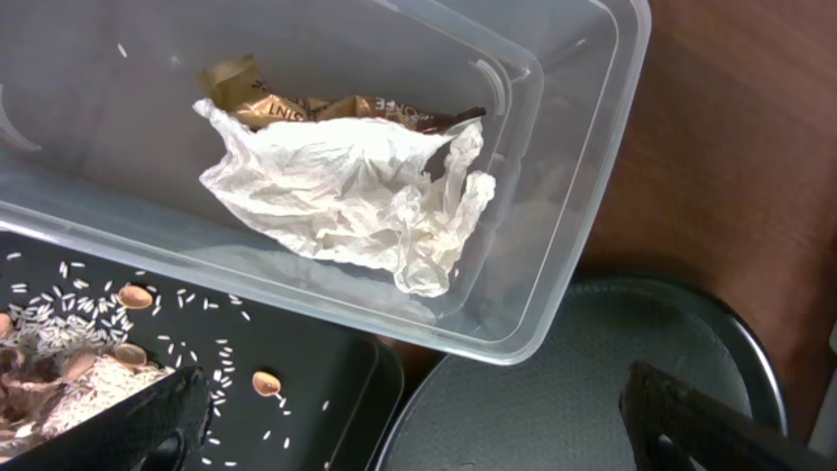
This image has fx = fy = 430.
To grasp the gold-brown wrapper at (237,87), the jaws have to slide left.
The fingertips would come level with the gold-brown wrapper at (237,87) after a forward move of 6.4 inches.
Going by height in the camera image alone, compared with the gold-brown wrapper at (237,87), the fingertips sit lower.
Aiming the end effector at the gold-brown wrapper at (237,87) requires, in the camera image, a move up.
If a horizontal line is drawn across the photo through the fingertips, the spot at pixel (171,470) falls below it.
